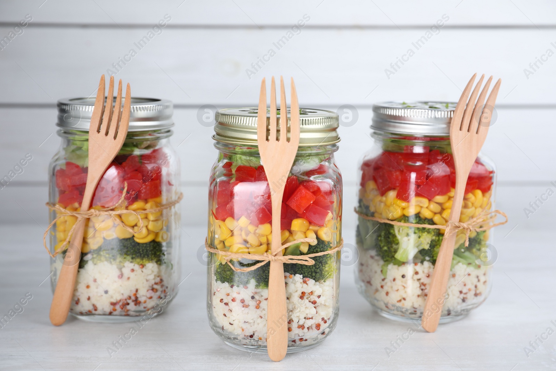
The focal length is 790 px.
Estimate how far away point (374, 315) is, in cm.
54.4
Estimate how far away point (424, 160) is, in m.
0.506
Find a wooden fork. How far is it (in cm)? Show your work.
Location: (277, 180)
Endpoints: (272, 78), (277, 361)
Apparent size = √((277 - 272)² + (361 - 78)²) = 283 px
True size ≈ 15.8 cm
Depth = focal length · true size / apparent size = 790 · 15.8 / 283 = 44.1 cm
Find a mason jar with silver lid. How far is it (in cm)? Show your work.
Location: (255, 231)
Endpoints: (265, 347), (278, 114)
Apparent size = √((278 - 265)² + (347 - 114)²) = 233 px
True size ≈ 13.6 cm
Depth = focal length · true size / apparent size = 790 · 13.6 / 233 = 46.1 cm
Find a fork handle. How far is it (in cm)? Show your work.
Location: (276, 291)
Endpoints: (276, 360), (278, 190)
Apparent size = √((278 - 276)² + (360 - 190)²) = 170 px
True size ≈ 9.7 cm
Depth = focal length · true size / apparent size = 790 · 9.7 / 170 = 45.1 cm
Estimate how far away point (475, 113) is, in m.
0.498
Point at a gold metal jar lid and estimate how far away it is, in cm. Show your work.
Location: (247, 126)
Endpoints: (214, 126), (337, 128)
Apparent size = √((337 - 214)² + (128 - 126)²) = 123 px
True size ≈ 7.0 cm
Depth = focal length · true size / apparent size = 790 · 7.0 / 123 = 45.0 cm
